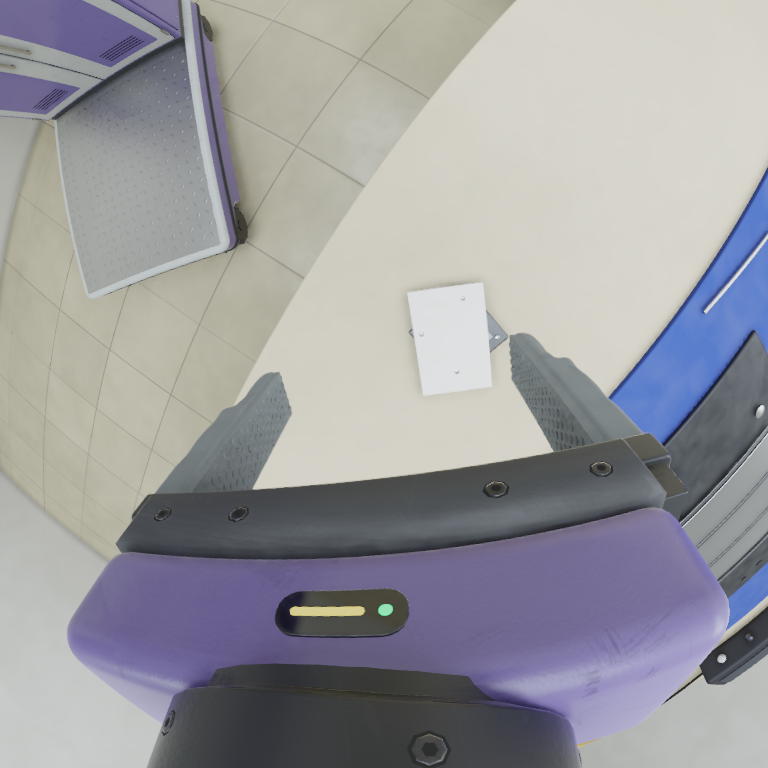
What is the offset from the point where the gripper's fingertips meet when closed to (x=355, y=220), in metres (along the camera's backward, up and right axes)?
(-0.097, 0.122, -0.028)

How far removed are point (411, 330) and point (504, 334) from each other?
77 millimetres

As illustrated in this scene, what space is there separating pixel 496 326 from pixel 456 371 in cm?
5.0

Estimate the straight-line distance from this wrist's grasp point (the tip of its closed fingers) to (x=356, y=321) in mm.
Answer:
142

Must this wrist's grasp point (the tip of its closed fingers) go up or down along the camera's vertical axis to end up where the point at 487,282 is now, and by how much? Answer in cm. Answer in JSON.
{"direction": "up", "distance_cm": 7.7}

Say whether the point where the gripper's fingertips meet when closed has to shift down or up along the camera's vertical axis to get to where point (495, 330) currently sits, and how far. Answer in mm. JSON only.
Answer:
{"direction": "up", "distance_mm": 40}

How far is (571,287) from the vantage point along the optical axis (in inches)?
11.48

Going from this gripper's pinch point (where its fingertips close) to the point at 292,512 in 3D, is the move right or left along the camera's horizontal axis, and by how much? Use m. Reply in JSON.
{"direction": "left", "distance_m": 0.023}

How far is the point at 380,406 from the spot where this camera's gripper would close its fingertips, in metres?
0.16

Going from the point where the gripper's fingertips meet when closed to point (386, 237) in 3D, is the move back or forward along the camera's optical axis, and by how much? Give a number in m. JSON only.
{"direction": "forward", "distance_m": 0.101}

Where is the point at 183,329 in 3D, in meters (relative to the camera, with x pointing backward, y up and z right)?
(-1.115, 0.172, -0.634)

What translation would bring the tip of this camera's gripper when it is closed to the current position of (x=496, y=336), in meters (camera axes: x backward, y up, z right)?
(-0.121, 0.035, 0.086)

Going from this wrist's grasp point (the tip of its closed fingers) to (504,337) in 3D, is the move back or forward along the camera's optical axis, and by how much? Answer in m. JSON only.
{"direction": "forward", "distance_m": 0.124}

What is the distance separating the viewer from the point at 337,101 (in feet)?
2.72

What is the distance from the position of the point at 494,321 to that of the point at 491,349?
2.4 cm

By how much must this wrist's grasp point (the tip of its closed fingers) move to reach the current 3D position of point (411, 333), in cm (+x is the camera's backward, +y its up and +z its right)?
(-12.8, 3.7, 1.7)

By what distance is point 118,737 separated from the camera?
973 mm

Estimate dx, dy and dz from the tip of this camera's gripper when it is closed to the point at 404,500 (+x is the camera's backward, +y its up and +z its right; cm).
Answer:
(11.7, -2.5, -0.2)

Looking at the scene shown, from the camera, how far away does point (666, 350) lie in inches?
11.71

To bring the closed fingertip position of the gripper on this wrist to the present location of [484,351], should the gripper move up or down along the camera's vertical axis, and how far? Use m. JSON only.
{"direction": "up", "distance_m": 0.023}
